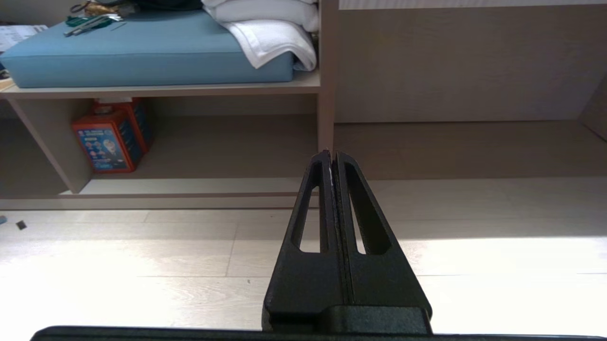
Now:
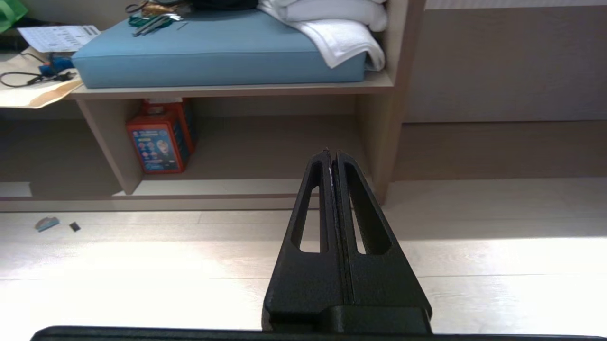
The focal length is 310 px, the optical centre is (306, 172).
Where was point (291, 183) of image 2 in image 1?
[238, 182]
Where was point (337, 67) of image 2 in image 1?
[262, 68]
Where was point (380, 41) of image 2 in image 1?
[315, 41]
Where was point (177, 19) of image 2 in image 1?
[117, 19]
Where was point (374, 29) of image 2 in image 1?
[307, 29]
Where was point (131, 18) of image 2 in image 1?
[69, 18]
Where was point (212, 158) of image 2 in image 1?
[164, 158]
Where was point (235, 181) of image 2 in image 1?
[183, 180]
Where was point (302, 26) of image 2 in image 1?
[231, 27]
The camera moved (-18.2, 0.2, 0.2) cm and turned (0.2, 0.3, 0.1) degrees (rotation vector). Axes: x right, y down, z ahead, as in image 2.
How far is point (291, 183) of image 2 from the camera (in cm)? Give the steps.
Match in image 1: (238, 182)
Lens distortion: small
Without the rotation = (238, 182) rotated by (-0.2, -0.3, -0.1) degrees = (236, 183)
Parallax in x = 236 - 291 = -55 px
Pixels from centre = 236 - 306 = -70 px
Depth = (focal length * move right - pixels from centre * move ahead) / parallax = (310 * (-18.2) - (-70) * 0.2) / (-55) = (-5642 - (-14)) / (-55) = -5628 / (-55) = 102.3 cm
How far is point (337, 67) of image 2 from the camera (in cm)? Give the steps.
Match in image 1: (262, 68)
Lens distortion: small
Without the rotation = (262, 68) rotated by (-0.2, -0.3, -0.1) degrees = (260, 69)
Parallax in x = 260 - 337 = -77 px
Pixels from centre = 260 - 306 = -46 px
Depth = (focal length * move right - pixels from centre * move ahead) / parallax = (310 * (-18.2) - (-46) * 0.2) / (-77) = (-5642 - (-9.2)) / (-77) = -5632.8 / (-77) = 73.2 cm
